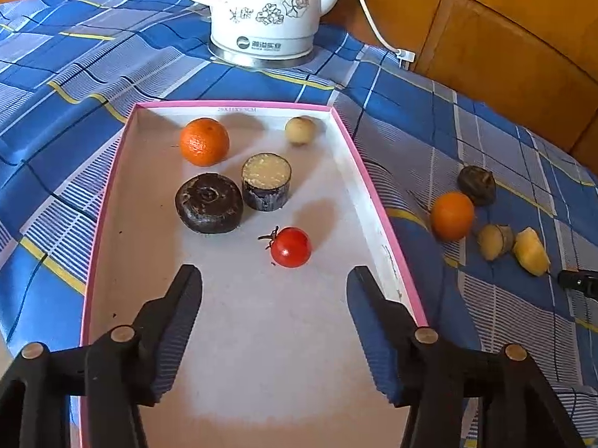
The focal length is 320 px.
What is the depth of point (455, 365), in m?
0.061
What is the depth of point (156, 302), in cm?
8.9
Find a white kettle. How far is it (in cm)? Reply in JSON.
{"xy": [268, 0], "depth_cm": 33.5}
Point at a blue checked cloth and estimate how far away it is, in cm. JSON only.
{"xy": [9, 121], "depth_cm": 25.2}
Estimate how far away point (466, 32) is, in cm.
42.6
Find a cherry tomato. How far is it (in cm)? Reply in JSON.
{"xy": [288, 246], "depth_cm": 19.6}
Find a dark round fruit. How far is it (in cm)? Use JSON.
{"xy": [210, 205], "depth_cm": 20.6}
